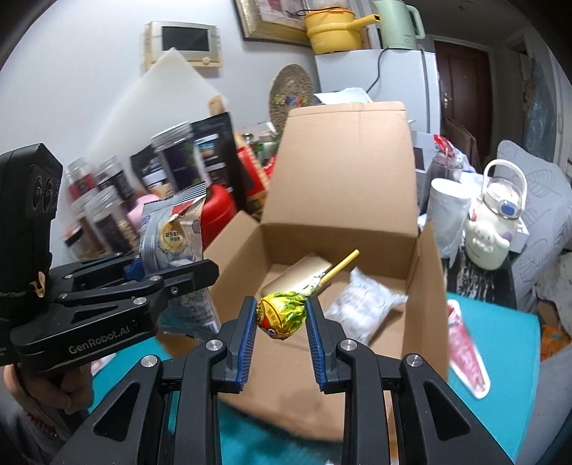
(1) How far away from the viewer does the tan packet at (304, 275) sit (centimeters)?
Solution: Its depth is about 30.0 cm.
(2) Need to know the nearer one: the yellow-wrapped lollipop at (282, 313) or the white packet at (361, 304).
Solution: The yellow-wrapped lollipop.
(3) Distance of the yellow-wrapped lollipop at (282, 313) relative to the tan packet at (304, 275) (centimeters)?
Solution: Somewhere around 19.8 cm.
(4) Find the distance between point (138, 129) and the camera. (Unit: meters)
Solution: 0.357 m.
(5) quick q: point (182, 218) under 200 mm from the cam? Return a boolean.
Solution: true
